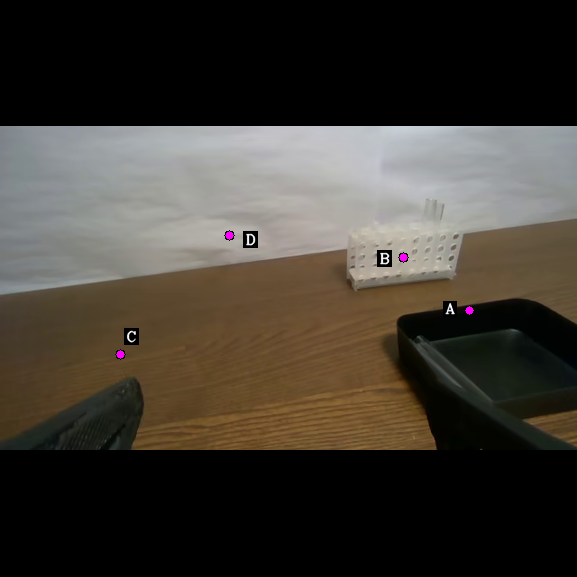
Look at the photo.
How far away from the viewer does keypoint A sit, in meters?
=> Measured from the camera, keypoint A is 0.357 metres away.
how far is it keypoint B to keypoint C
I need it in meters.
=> Straight-line distance, keypoint B to keypoint C: 0.450 metres.
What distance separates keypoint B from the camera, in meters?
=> The distance from the camera to keypoint B is 0.474 metres.
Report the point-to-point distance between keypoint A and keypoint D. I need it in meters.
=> A string stretched from keypoint A to keypoint D would measure 0.444 metres.
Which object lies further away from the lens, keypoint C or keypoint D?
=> Comparing how far keypoint C and keypoint D are from the camera, the farther is keypoint D.
